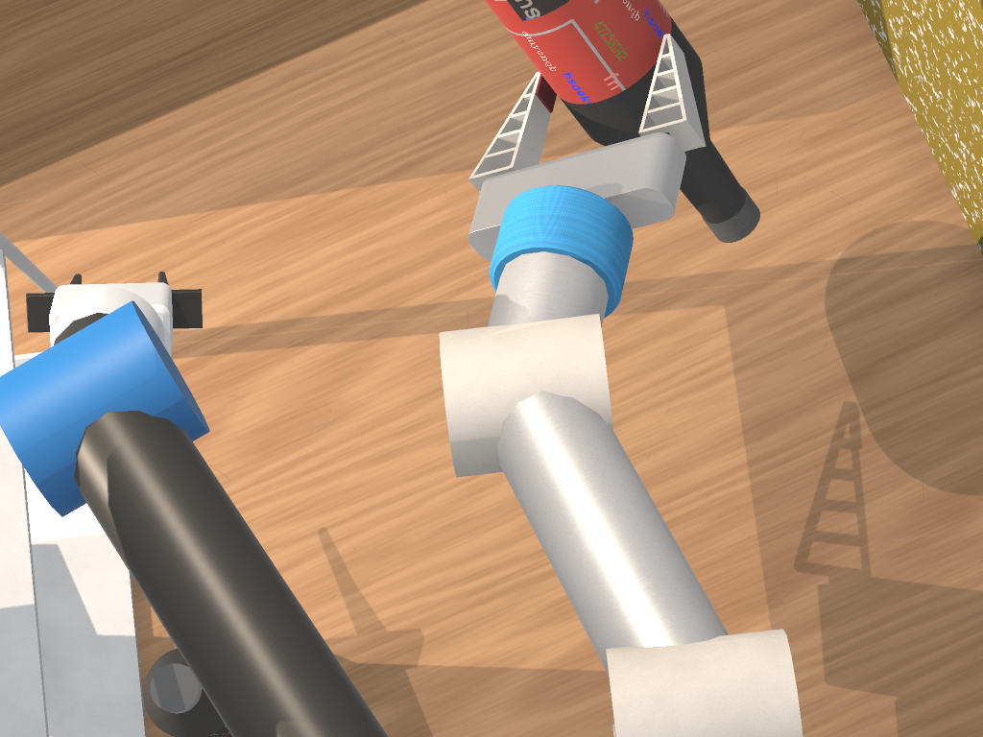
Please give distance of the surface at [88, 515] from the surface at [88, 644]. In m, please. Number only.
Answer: 0.09
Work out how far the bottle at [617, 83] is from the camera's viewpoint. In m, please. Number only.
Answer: 1.37
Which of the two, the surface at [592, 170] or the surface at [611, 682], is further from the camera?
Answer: surface at [592, 170]
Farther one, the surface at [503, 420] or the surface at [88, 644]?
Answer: surface at [88, 644]
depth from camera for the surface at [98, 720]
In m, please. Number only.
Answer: 1.72
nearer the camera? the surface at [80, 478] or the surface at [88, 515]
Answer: surface at [80, 478]
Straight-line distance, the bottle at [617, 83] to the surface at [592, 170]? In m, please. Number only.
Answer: 0.07
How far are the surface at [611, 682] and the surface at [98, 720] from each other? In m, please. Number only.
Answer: 0.70
